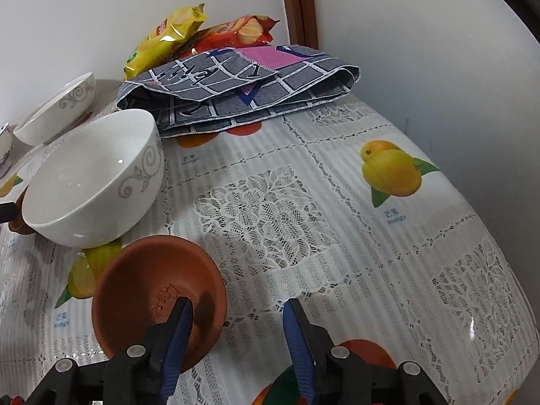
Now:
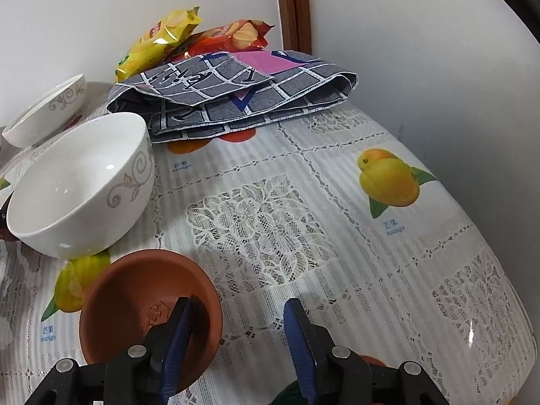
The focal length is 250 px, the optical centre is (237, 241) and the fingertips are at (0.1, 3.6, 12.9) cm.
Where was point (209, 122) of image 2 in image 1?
[216, 116]
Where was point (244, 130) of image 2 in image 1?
[250, 124]
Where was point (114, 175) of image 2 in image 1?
[125, 168]
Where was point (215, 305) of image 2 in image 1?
[220, 289]
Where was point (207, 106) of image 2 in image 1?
[214, 101]
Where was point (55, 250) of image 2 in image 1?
[69, 240]
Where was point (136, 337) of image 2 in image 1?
[146, 319]
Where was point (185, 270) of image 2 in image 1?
[193, 256]
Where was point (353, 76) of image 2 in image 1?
[356, 69]
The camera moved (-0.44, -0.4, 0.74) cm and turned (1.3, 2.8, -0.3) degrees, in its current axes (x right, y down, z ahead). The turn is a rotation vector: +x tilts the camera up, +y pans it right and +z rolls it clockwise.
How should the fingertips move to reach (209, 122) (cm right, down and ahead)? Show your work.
Same point in image 1: (216, 116)
Lens distortion: too large to triangulate
Depth by eye ≈ 20.4 cm
Right of the camera ≈ -2.5 cm
Down from the camera ≈ -10.6 cm
From the fingertips = (right, down, depth) − fingertips = (-2.5, -10.6, 20.4) − (0.1, 3.6, 12.9) = (-2.6, -14.2, 7.5) cm
Between the fingers? no
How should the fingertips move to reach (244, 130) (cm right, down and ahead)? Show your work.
Same point in image 1: (250, 124)
Lens distortion: small
With the camera's turn undone = (250, 124) rotated by (-1.3, -2.8, 0.3) degrees = (238, 131)
Disparity in x = 238 − 244 = -6 px, too small to triangulate
Depth by eye ≈ 21.7 cm
Right of the camera ≈ 0.7 cm
Down from the camera ≈ -10.4 cm
From the fingertips = (right, down, depth) − fingertips = (0.7, -10.4, 21.7) − (0.1, 3.6, 12.9) = (0.6, -14.0, 8.8) cm
Between the fingers? no
